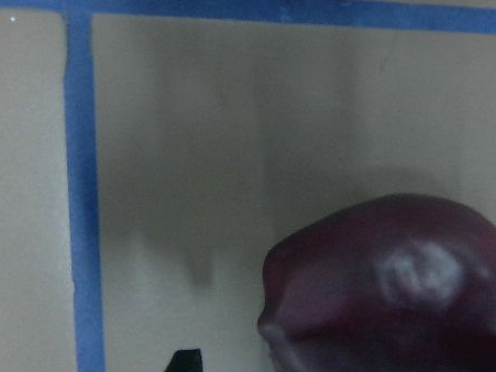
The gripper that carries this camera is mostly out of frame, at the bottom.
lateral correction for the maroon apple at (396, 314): right: 0.012 m
